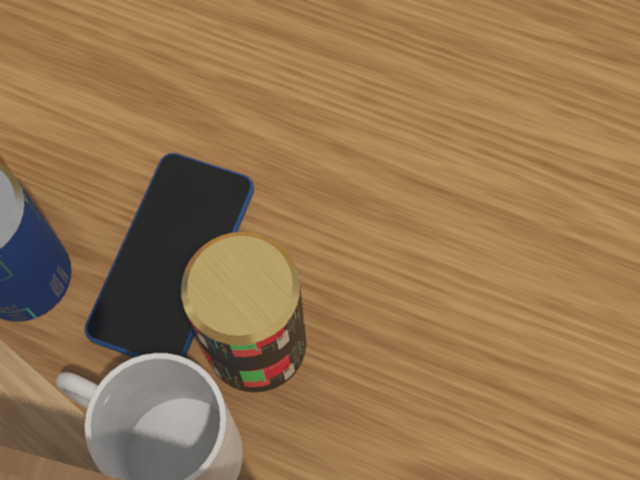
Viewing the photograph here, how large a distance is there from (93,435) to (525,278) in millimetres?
304

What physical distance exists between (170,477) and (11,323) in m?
0.153

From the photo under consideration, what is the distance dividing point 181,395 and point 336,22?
30.2 cm

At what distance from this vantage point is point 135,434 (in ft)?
2.173

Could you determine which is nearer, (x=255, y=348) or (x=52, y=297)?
(x=255, y=348)

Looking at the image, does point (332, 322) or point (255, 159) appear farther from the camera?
point (255, 159)

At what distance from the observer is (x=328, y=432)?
667 millimetres

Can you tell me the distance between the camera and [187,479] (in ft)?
1.817

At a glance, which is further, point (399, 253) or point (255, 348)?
point (399, 253)

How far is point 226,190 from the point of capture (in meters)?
0.721

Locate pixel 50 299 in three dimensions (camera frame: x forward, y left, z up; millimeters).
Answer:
(683, 176, -39)

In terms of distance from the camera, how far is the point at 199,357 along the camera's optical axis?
686 millimetres

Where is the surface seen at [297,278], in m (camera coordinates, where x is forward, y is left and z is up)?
(0.579, 0.012, -0.021)

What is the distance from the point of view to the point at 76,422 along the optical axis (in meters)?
0.670

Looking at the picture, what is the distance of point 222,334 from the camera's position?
1.855ft

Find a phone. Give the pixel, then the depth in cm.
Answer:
(162, 255), 70.4 cm

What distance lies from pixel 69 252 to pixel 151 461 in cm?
15.8

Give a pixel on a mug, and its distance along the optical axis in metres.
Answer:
(157, 421), 0.665 metres

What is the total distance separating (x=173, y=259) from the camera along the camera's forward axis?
70.3 centimetres
